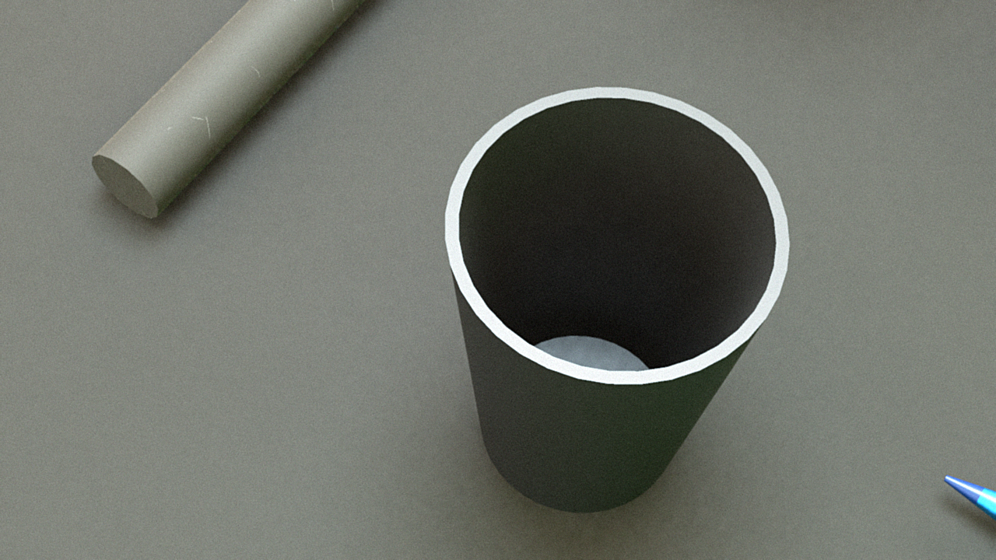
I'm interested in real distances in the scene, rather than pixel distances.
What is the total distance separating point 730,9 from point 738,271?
161mm

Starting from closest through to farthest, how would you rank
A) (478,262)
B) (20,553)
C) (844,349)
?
1. (478,262)
2. (20,553)
3. (844,349)

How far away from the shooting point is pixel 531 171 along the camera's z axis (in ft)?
1.446

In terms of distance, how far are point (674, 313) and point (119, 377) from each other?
6.12 inches

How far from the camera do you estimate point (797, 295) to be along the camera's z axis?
1.717ft

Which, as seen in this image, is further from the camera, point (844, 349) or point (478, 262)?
point (844, 349)

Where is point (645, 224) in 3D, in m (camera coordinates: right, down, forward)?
(0.038, -0.014, 0.463)

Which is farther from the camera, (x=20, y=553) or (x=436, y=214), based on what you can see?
(x=436, y=214)

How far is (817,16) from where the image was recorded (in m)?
0.574

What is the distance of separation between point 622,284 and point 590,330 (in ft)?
0.085

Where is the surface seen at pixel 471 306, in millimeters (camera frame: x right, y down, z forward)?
(-6, 6, 398)

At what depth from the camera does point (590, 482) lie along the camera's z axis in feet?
1.510

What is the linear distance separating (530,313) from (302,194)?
8.6cm

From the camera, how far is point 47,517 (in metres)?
0.480

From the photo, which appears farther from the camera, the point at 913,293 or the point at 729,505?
the point at 913,293

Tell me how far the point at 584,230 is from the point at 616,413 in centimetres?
7.4

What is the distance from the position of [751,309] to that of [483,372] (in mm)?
65

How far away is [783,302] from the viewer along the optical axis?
1.712ft

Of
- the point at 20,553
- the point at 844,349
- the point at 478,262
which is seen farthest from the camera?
the point at 844,349

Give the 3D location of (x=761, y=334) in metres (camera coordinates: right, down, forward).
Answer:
(0.076, 0.016, 0.517)

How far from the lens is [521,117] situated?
423 millimetres

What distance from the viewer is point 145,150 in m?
0.508

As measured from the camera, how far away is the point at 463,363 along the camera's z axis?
1.665 feet
